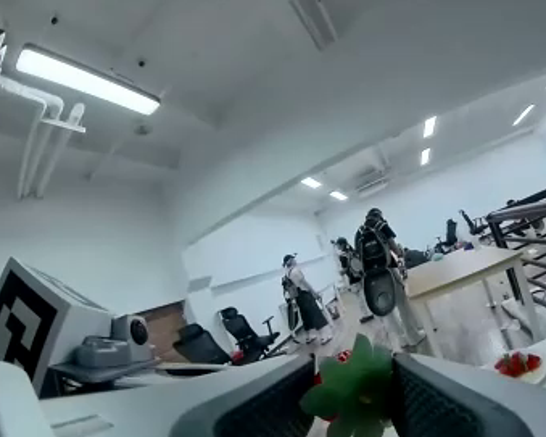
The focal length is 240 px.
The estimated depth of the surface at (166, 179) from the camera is 3.75 meters.
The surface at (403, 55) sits 2.03 meters from the camera.
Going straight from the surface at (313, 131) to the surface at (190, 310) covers 2.77 meters.
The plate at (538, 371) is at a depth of 0.23 meters.
